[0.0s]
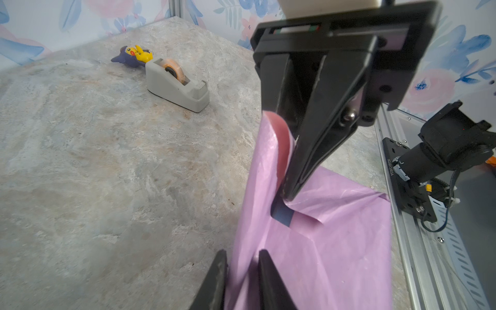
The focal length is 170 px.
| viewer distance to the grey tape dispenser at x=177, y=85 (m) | 0.324 |
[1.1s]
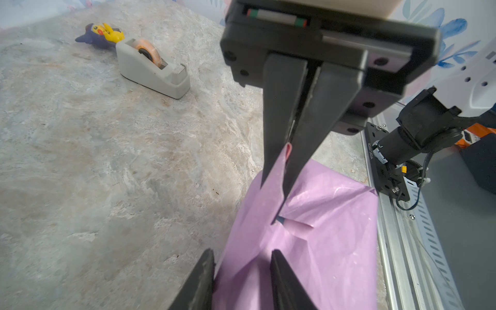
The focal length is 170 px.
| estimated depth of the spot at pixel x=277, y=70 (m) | 0.084 |
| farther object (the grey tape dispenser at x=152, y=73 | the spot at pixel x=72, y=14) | spot at pixel x=72, y=14 |
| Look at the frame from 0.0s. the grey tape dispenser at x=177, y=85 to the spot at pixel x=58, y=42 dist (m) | 0.299 |
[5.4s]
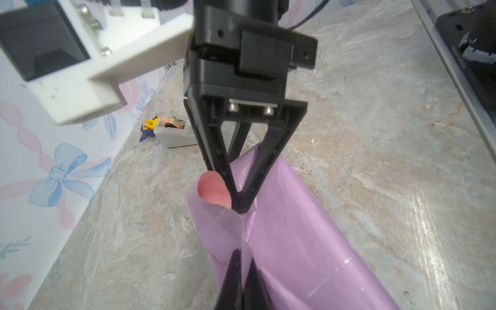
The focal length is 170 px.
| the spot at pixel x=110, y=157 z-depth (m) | 0.521 |
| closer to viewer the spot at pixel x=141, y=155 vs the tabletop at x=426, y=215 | tabletop at x=426, y=215 |
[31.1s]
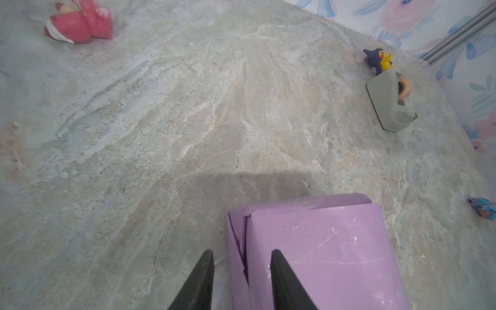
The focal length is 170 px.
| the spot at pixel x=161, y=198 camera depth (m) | 0.187 |
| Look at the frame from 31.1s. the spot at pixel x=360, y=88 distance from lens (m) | 0.393 |
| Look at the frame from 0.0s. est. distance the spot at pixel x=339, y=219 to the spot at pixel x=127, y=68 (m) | 0.465 |
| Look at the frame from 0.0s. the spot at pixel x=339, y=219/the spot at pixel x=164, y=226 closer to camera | spot at pixel x=339, y=219 |
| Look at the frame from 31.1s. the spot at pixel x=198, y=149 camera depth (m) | 0.220 |
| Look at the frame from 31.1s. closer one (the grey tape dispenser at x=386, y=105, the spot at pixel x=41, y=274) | spot at pixel x=41, y=274 |
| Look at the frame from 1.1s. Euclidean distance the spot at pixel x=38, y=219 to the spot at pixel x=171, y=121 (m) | 0.190 |
